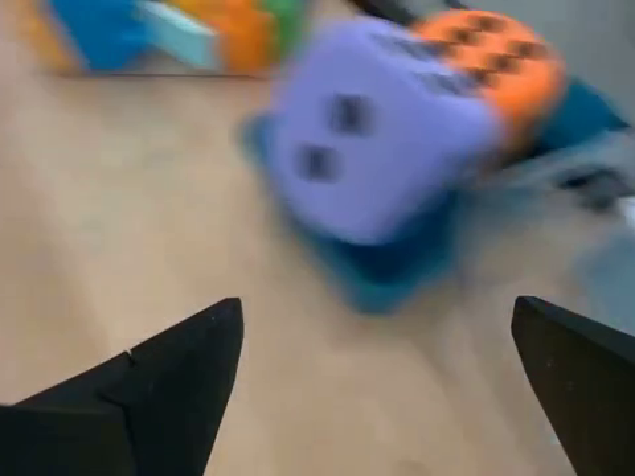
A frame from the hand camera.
> Say how far the point at (364, 111) is from the point at (286, 212). Answer in centimeters. A rough figure will do.
13 centimetres
> Does the point at (388, 93) fall at a range of less than 10 centimetres from the camera?
no
> From this vantage point, how far off is the point at (594, 213)? Answer in centimeters. A rough figure will do.
28 centimetres
> Compare the depth of the point at (364, 111) and the point at (37, 119). Which is farther?
the point at (37, 119)
> Determine whether the point at (406, 370) is located at a distance greater than 48 centimetres from the camera.
no
> Of the point at (548, 315) and the point at (286, 212), which one is farther from the camera?
the point at (286, 212)
